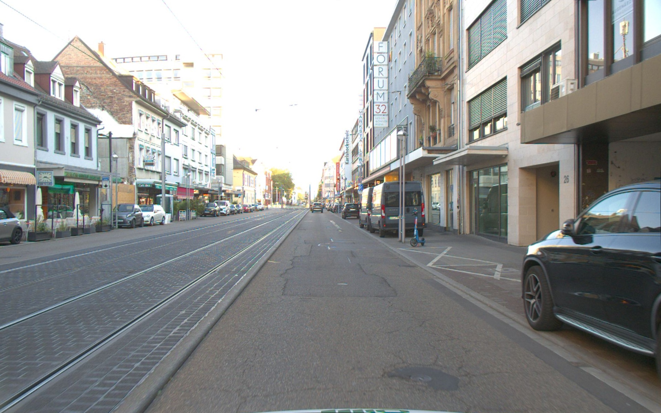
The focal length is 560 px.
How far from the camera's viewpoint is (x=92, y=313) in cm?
736

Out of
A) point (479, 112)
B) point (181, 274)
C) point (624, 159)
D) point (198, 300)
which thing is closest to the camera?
point (198, 300)

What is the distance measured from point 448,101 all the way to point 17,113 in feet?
76.6

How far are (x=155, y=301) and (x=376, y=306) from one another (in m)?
3.29

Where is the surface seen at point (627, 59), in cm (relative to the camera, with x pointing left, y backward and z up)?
(-663, -1264, 312)

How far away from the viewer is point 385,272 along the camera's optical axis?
1283 cm

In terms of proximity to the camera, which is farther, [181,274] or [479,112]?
[479,112]

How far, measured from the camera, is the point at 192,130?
7474 centimetres

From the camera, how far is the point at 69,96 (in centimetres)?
3926

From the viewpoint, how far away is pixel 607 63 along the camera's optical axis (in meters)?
13.3

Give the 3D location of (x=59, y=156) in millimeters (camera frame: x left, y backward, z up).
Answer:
(17373, -34969, 2800)

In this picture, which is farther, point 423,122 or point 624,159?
point 423,122

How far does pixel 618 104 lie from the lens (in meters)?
10.1

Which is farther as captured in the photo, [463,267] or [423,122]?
[423,122]

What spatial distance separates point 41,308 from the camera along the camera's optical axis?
7762 millimetres

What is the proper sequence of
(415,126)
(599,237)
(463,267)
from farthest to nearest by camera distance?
1. (415,126)
2. (463,267)
3. (599,237)

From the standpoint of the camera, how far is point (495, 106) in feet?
71.8

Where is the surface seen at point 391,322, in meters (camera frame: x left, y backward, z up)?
(-0.75, -7.39, -1.51)

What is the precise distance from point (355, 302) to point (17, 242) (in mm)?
18859

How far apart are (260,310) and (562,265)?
4111 mm

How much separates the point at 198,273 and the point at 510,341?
6990 mm

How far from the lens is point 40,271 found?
39.6 ft

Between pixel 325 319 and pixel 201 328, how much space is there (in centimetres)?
168
